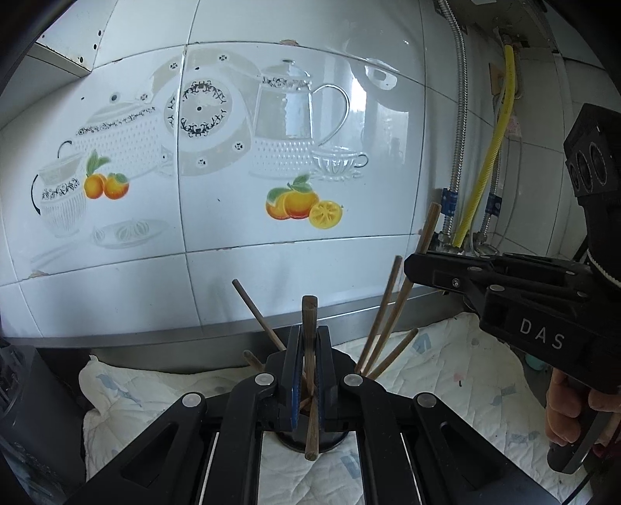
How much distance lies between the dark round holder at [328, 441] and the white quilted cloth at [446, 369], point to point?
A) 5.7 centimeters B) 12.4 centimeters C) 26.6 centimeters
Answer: C
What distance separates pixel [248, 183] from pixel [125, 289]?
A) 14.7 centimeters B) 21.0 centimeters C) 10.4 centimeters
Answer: B
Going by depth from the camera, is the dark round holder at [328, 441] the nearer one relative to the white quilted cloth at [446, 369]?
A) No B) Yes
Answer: B
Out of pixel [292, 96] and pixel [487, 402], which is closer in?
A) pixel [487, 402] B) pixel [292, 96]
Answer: B
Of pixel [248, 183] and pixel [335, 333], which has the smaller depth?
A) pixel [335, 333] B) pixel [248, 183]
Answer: B
